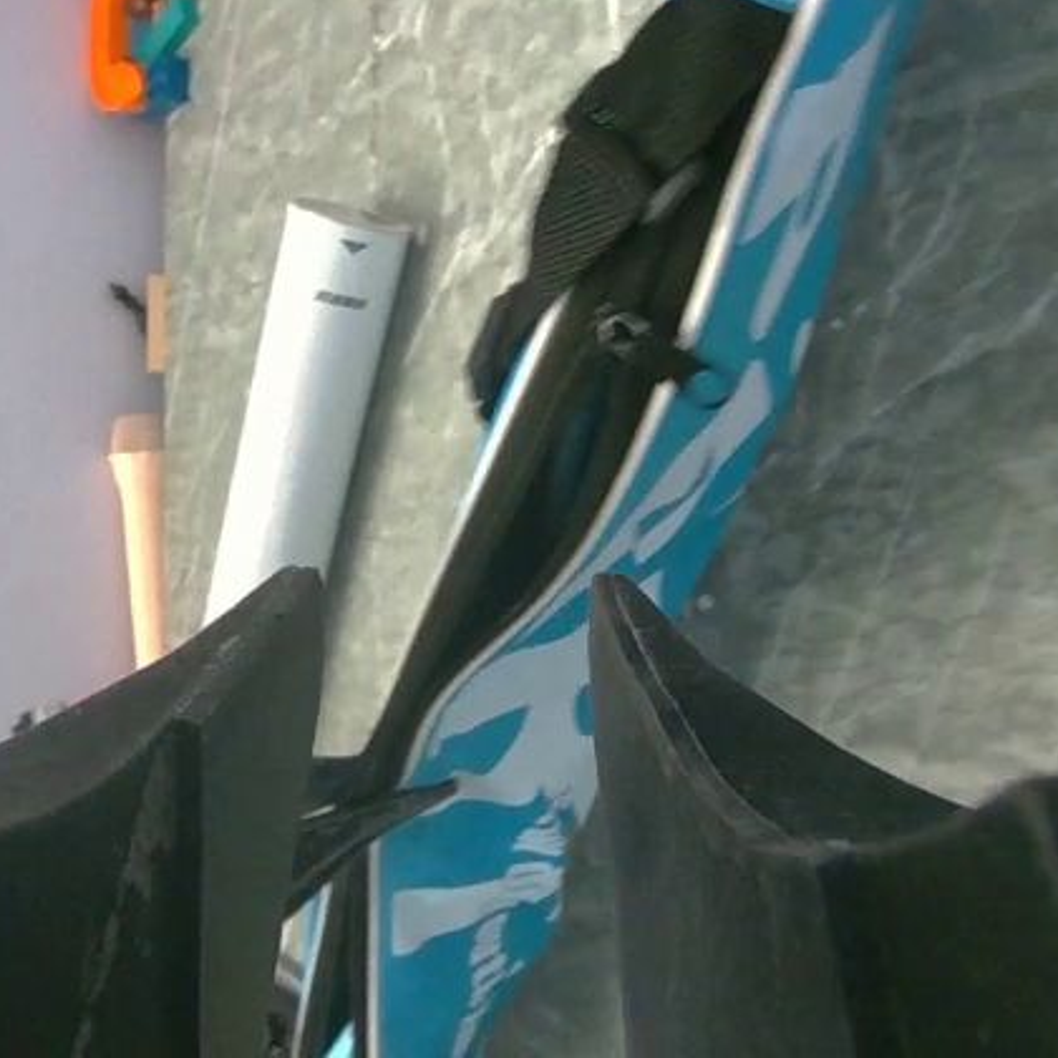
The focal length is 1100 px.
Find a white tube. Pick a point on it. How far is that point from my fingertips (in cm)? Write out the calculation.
Where the fingertips would meet: pixel (450, 586), depth ≈ 14.9 cm
White tube: pixel (343, 245), depth ≈ 55.5 cm
Forward = object depth - fingertip depth = 55.5 - 14.9 = 40.6 cm
Right of the fingertips ≈ -7.0 cm
Down from the fingertips ≈ -12.2 cm
Straight-line distance = √(forward² + right² + down²) = √(40.6² + (-7.0)² + (-12.2)²) = 43.0 cm
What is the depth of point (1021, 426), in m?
0.345
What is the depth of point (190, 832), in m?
0.084
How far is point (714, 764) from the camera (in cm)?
8.0
